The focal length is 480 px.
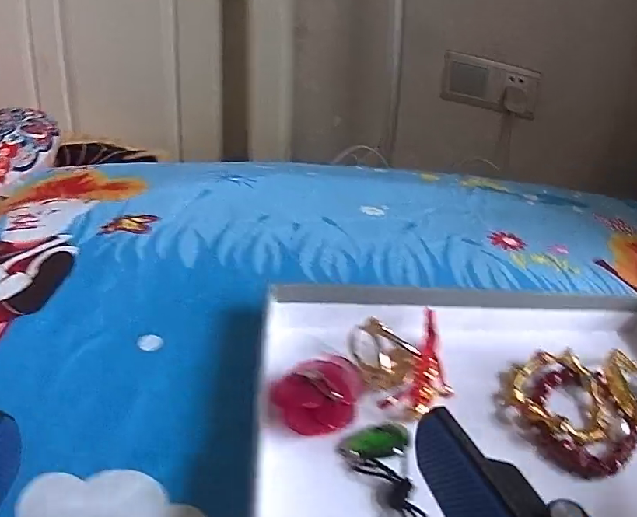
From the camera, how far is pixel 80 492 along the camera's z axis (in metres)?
0.179

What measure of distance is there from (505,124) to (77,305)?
2.526 feet

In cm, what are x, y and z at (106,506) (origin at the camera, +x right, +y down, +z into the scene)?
(-8.9, 11.1, 17.7)

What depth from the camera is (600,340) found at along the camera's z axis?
0.303 metres

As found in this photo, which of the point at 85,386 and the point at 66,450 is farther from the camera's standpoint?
the point at 85,386

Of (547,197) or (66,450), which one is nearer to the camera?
(66,450)

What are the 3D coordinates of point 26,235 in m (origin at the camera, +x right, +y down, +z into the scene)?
(-0.233, -0.021, 0.336)

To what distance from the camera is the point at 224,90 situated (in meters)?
0.802

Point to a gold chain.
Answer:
(571, 415)

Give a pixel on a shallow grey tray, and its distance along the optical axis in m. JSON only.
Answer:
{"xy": [454, 298], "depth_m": 0.290}

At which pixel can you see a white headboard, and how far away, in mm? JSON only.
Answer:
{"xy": [65, 3], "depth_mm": 717}

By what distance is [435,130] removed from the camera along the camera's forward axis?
2.716ft

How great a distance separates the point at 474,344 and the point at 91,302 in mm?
248

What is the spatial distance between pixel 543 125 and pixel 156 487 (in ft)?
2.787

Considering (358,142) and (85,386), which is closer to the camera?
(85,386)

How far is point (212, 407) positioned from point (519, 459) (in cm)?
16.5

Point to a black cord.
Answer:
(376,442)

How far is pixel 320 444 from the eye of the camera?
0.219 metres

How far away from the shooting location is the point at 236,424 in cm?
22.7

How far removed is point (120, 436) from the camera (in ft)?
0.690

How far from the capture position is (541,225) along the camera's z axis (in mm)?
456
